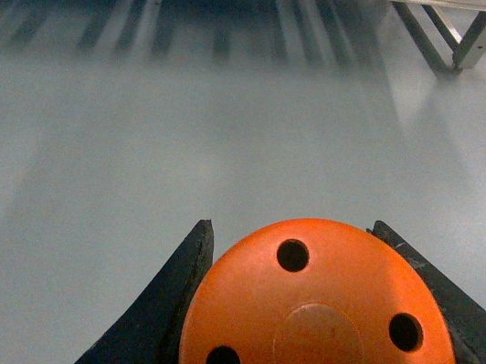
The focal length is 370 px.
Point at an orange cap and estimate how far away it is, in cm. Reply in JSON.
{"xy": [311, 290], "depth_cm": 6.3}
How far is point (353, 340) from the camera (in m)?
0.059
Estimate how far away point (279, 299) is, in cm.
6.3
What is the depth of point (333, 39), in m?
1.166
